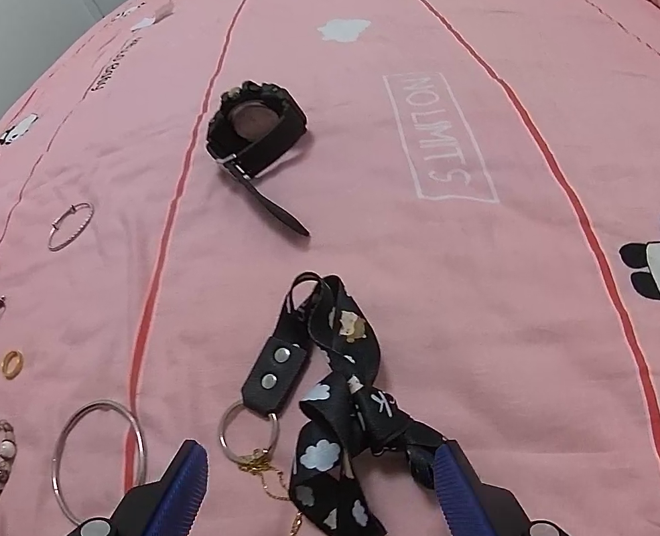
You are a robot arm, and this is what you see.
* **black ribbon strap pixel:** <339, 433>
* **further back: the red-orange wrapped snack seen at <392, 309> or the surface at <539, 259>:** no red-orange wrapped snack in view
